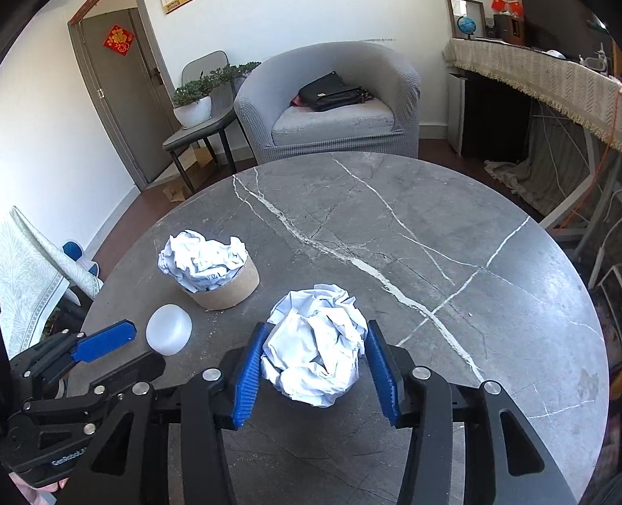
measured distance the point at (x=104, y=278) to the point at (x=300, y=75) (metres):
1.650
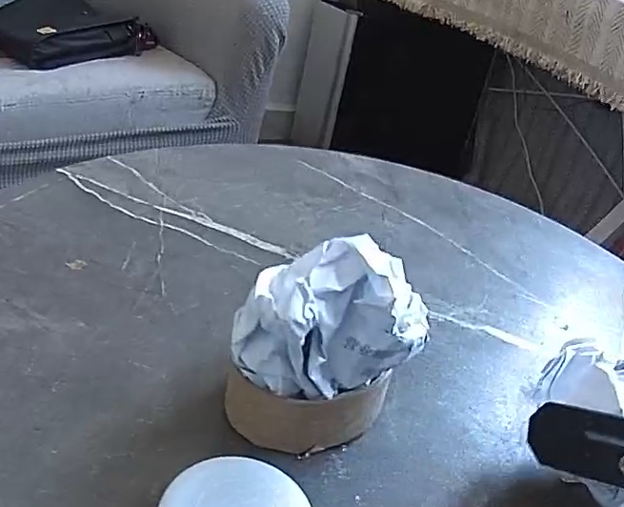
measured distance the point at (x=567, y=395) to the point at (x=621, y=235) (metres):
1.122
